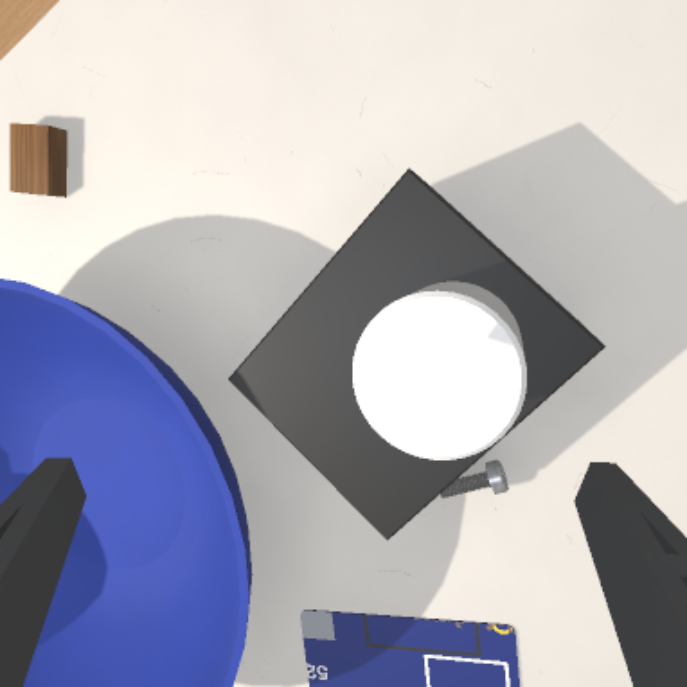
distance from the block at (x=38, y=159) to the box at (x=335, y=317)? Roughly 151 mm
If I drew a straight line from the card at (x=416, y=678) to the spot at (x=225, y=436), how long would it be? Roughly 123 mm
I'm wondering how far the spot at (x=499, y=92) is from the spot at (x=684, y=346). Roughly 102 mm
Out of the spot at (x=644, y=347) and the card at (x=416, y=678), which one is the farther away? The card at (x=416, y=678)
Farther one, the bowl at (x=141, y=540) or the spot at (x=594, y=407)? The bowl at (x=141, y=540)
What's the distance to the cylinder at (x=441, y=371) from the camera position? Roughly 124 mm
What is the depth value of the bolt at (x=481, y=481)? Roughly 206 mm
